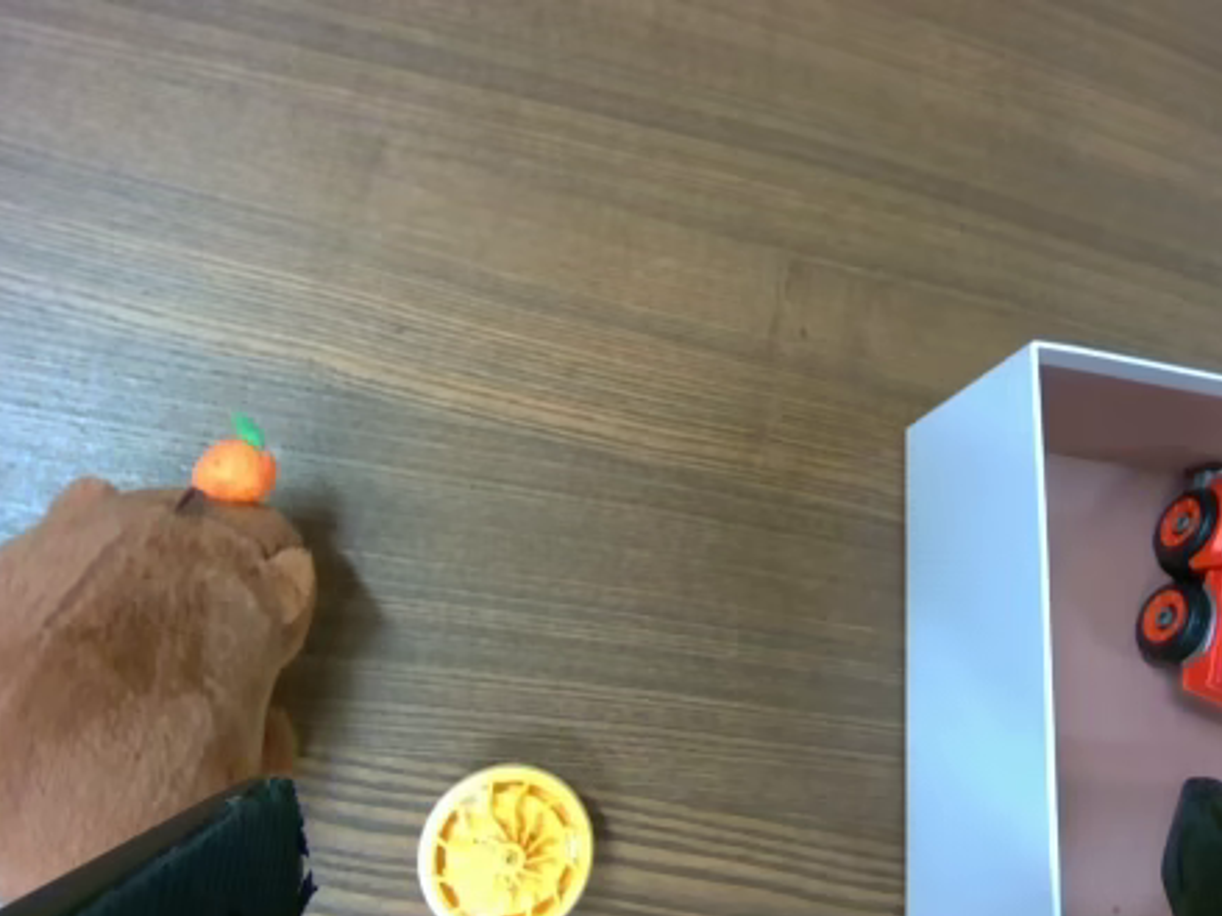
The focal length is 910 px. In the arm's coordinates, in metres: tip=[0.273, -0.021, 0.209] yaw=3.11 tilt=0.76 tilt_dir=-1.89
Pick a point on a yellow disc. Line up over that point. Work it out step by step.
Yellow disc: pixel (505, 850)
Spot straight below the gripper: (558, 772)
Offset right in the picture ≈ -0.016 m
Offset up in the picture ≈ -0.023 m
Picture right, in the arm's axes = (cos(yaw), sin(yaw)) = (cos(3.11), sin(3.11)) = (-1.000, 0.032)
Picture up, in the arm's axes = (-sin(yaw), cos(yaw)) = (-0.032, -1.000)
Move = offset right × picture right + offset up × picture up = -0.016 × (-1.000, 0.032) + (-0.023) × (-0.032, -1.000) = (0.017, 0.022) m
New position = tip + move = (0.273, -0.021) + (0.017, 0.022) = (0.290, 0.001) m
Length of the move = √(0.017² + 0.022²) = 0.028 m
Lined up before the move (within 0.02 m)? 0.028 ≥ 0.02, so no
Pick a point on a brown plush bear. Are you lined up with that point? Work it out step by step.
Brown plush bear: pixel (79, 714)
Spot straight below the gripper: (558, 772)
Offset right in the picture ≈ -0.113 m
Offset up in the picture ≈ 0.012 m
Picture right, in the arm's axes = (cos(yaw), sin(yaw)) = (cos(3.11), sin(3.11)) = (-1.000, 0.032)
Picture up, in the arm's axes = (-sin(yaw), cos(yaw)) = (-0.032, -1.000)
Move = offset right × picture right + offset up × picture up = -0.113 × (-1.000, 0.032) + 0.012 × (-0.032, -1.000) = (0.113, -0.016) m
New position = tip + move = (0.273, -0.021) + (0.113, -0.016) = (0.386, -0.037) m
Length of the move = √(0.113² + (-0.016)²) = 0.114 m
Lined up (within 0.02 m)? 0.114 ≥ 0.02, so no
